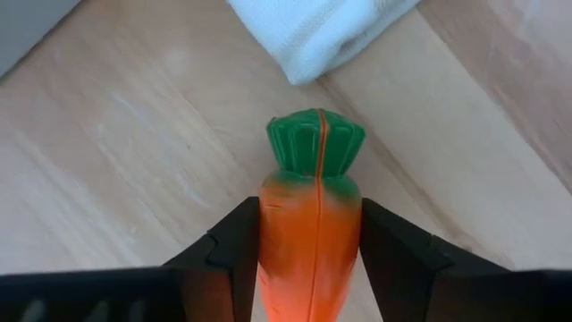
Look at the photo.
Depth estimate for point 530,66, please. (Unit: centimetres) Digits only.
10.7
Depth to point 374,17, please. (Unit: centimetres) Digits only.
9.5
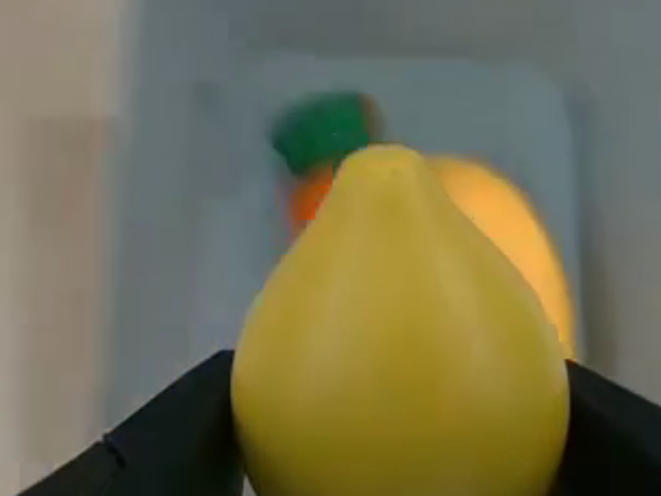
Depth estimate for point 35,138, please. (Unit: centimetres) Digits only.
23.3
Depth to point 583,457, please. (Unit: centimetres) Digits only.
8.8
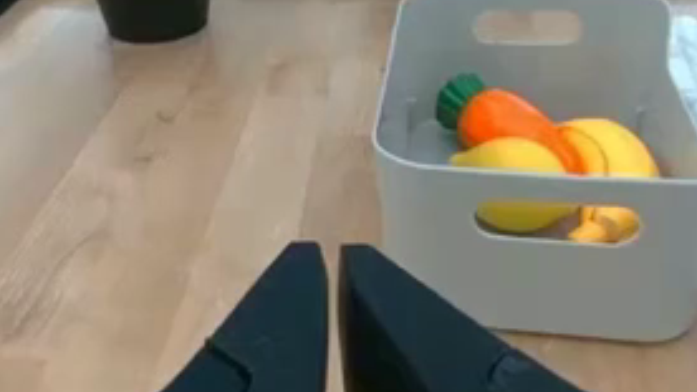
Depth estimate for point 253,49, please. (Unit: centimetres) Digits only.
59.3
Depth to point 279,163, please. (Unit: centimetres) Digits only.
45.9
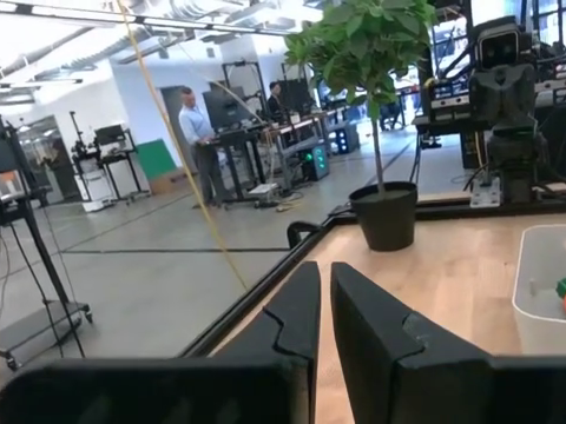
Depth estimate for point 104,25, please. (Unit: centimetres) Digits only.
519.9
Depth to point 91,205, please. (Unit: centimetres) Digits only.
607.1
